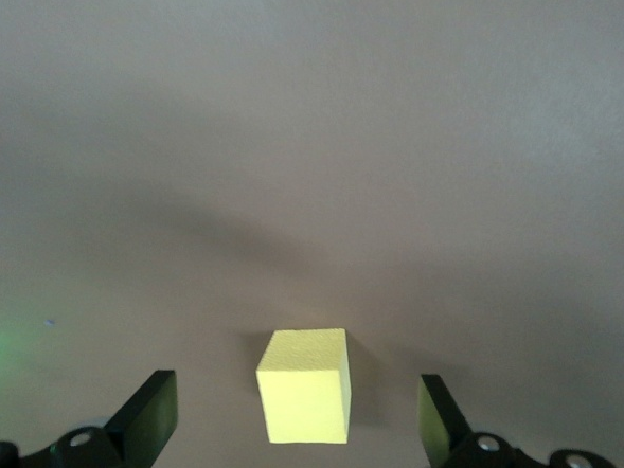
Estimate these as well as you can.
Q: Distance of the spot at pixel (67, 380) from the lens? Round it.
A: 39 centimeters.
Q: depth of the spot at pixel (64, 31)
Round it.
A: 31 centimeters.
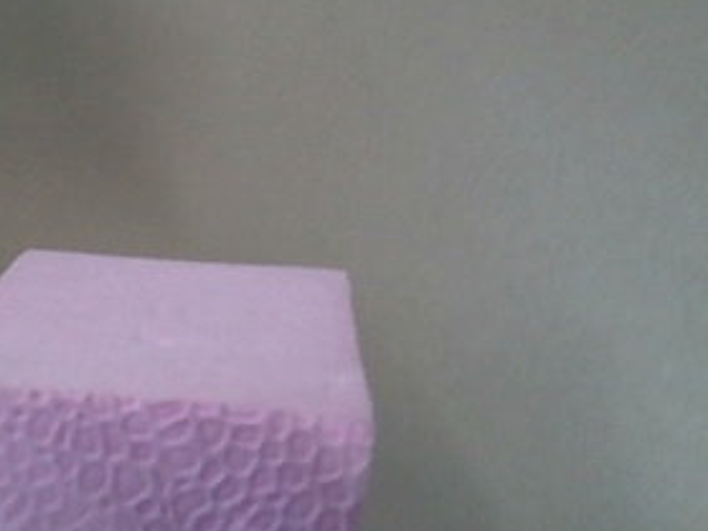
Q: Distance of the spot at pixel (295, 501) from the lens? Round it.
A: 12 centimeters.
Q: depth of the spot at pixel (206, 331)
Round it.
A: 14 centimeters.
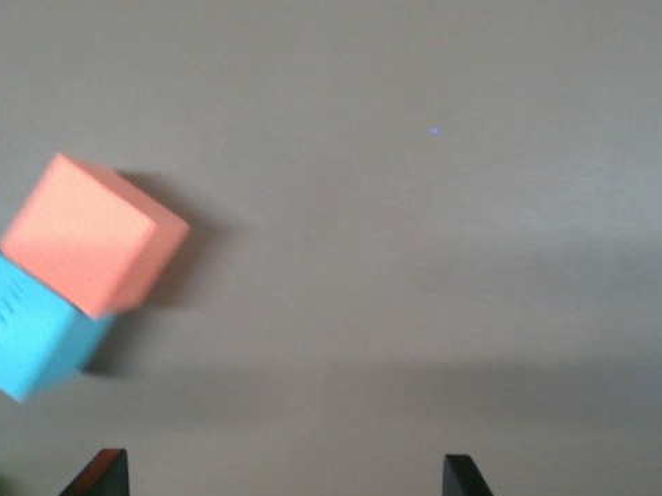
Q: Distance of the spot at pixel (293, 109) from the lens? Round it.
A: 32 centimeters.
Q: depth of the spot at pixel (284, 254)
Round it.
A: 32 centimeters.
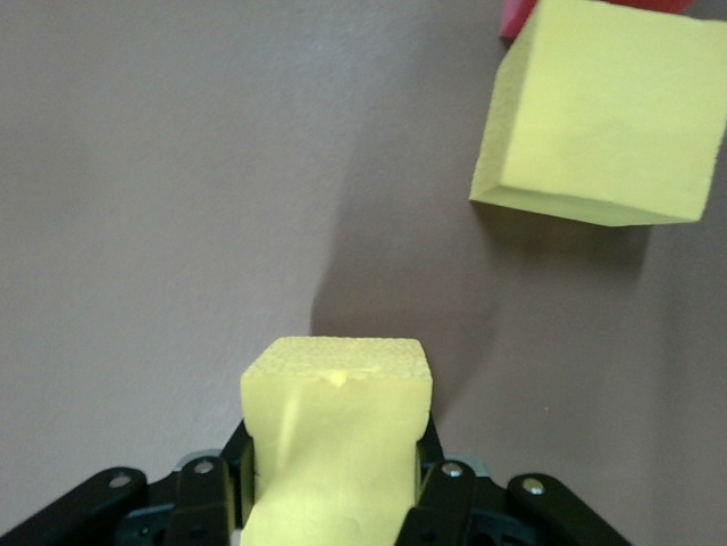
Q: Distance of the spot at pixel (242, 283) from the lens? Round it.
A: 21 centimeters.
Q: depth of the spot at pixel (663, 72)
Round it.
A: 13 centimeters.
